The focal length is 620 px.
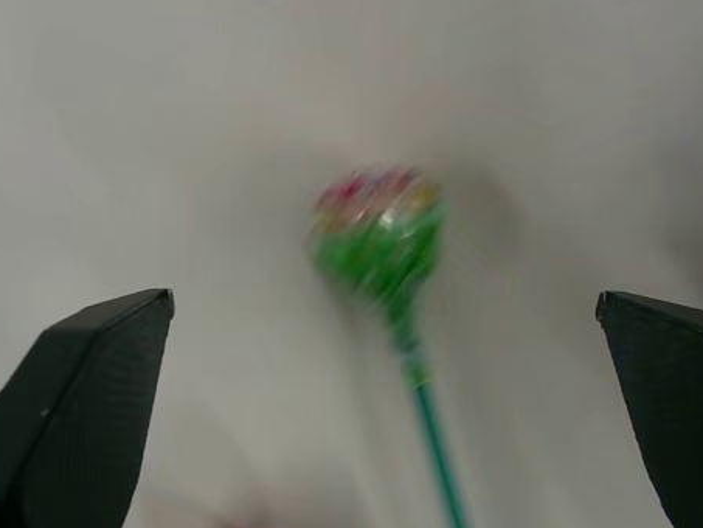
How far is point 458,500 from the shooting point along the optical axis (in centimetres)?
13.1

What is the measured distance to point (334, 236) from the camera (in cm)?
12.3

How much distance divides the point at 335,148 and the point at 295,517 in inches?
3.29

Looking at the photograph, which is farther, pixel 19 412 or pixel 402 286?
pixel 402 286

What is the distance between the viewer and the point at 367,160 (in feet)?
0.455

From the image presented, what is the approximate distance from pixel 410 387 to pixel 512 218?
0.043m

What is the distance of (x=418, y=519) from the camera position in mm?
134

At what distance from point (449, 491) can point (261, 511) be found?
42 millimetres

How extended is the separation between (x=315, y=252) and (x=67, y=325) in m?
0.068

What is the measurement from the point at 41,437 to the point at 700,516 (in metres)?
0.076

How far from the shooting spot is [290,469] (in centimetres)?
13.8

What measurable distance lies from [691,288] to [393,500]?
0.077 metres

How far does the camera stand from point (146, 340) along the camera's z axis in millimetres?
92

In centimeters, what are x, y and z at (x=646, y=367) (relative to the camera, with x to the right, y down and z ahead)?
(4.3, 1.5, 9.0)

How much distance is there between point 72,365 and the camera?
2.70 inches

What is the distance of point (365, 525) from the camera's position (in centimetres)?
13.6

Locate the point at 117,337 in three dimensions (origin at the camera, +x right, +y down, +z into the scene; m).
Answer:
(-0.030, 0.009, 0.079)

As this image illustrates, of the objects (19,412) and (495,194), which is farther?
(495,194)

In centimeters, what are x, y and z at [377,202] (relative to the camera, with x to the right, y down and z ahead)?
(0.5, -1.2, 12.1)

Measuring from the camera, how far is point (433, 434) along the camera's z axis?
0.133 meters

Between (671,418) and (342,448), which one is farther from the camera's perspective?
(342,448)
